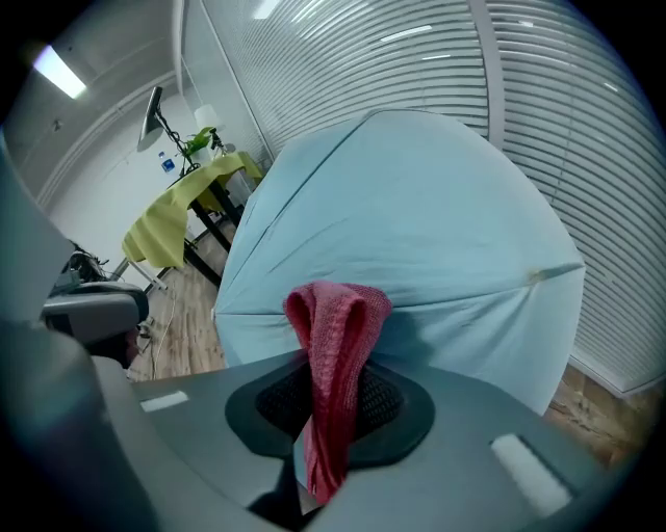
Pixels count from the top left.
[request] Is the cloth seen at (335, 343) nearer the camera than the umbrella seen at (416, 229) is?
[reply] Yep
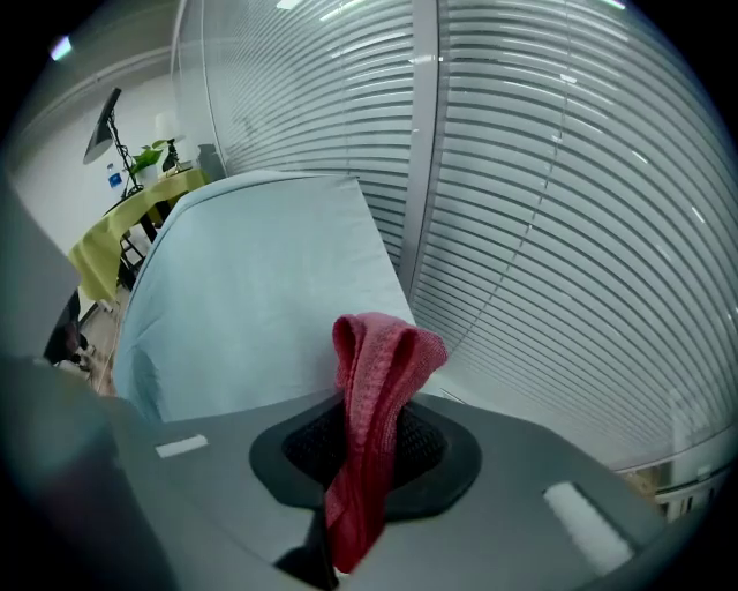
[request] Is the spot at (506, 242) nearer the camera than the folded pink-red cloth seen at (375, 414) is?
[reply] Nope
